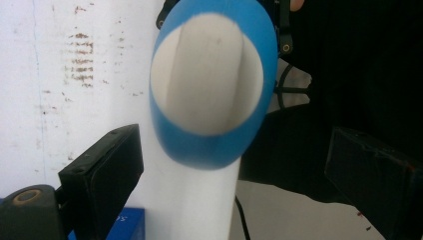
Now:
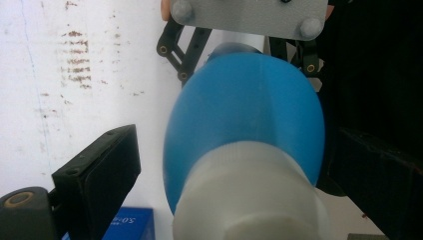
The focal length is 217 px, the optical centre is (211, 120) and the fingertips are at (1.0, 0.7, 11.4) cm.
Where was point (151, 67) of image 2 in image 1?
[150, 70]
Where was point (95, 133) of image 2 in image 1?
[93, 131]
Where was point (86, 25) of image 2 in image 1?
[92, 28]
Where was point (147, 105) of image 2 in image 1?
[145, 105]
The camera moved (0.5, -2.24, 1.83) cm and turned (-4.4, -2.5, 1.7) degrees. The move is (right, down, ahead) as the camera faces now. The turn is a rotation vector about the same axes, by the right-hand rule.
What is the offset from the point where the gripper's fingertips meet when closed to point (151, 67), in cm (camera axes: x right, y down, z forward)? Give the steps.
In image 1: (150, 70)
Lens distortion: small, but the shift is too small to rely on once the turn is undone
Estimated depth: about 28.5 cm
Right of the camera = (x - centre x) * depth / focal length = (151 - 211) * 28.5 / 217 = -7.9 cm
Down from the camera = (y - centre y) * depth / focal length = (67 - 120) * 28.5 / 217 = -7.0 cm
From the fingertips = (right, down, depth) - fingertips = (-7.9, -7.0, 28.5) - (1.0, 0.7, 11.4) = (-8.9, -7.7, 17.1) cm
Would the fingertips close on that exact spot? no
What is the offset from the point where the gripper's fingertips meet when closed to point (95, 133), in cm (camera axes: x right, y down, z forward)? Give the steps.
In image 1: (93, 131)
Lens distortion: small
Corrected for the turn = (93, 131) rotated by (4.4, 2.5, -1.7) degrees = (105, 118)
Shift in y = 118 - 133 = -15 px
Pixels from centre = 118 - 120 = -2 px
Depth = (focal length * move down - pixels from centre * move ahead) / shift = (217 * (-2.24) - (-2) * 1.83) / (-15) = (-486.08 - (-3.66)) / (-15) = -482.42 / (-15) = 32.2 cm
Right of the camera: about -17.4 cm
Down from the camera: about 2.0 cm
From the fingertips = (right, down, depth) - fingertips = (-17.4, 2.0, 32.2) - (1.0, 0.7, 11.4) = (-18.4, 1.3, 20.8) cm
Would the fingertips close on that exact spot? no
